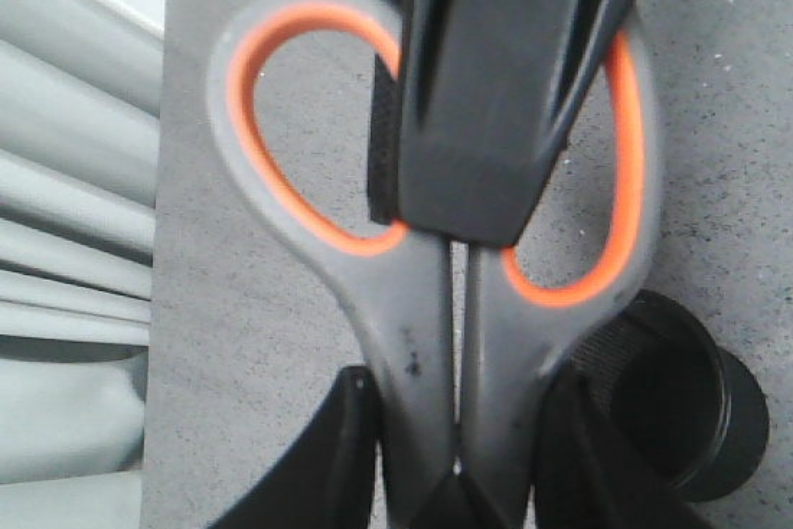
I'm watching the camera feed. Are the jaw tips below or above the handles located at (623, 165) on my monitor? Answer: In the photo, the jaw tips are below the handles located at (623, 165).
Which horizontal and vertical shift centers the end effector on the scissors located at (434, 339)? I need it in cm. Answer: Adjust 0.4 cm to the left and 1.9 cm up.
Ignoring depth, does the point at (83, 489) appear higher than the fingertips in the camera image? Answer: No.
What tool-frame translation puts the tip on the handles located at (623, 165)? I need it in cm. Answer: 2.6 cm to the right, 4.1 cm up and 1.1 cm forward from the fingertips.
